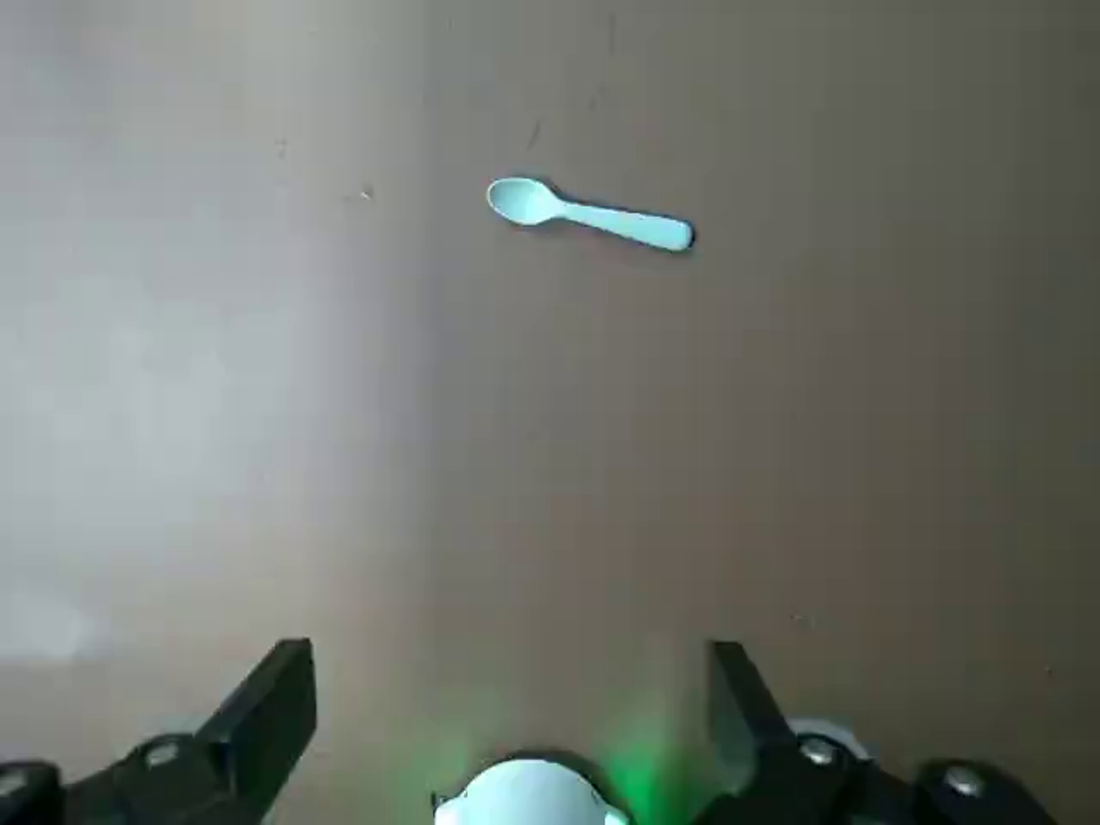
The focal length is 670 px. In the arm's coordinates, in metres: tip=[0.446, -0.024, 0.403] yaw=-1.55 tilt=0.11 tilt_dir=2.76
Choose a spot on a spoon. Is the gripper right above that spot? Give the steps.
Spoon: pixel (525, 201)
Where the gripper would land: (564, 375)
Offset right in the picture ~ -0.029 m
Offset up in the picture ~ 0.136 m
Picture right, in the arm's axes = (cos(yaw), sin(yaw)) = (cos(-1.55), sin(-1.55)) = (0.021, -1.000)
Picture up, in the arm's axes = (-sin(yaw), cos(yaw)) = (1.000, 0.021)
Move = offset right * picture right + offset up * picture up = -0.029 * (0.021, -1.000) + 0.136 * (1.000, 0.021) = (0.135, 0.032) m
Target = tip + move = (0.446, -0.024) + (0.135, 0.032) = (0.581, 0.008) m
Distance to move = sqrt(0.135**2 + 0.032**2) = 0.139 m
Lined up (within 0.02 m)? 0.139 >= 0.02, so no
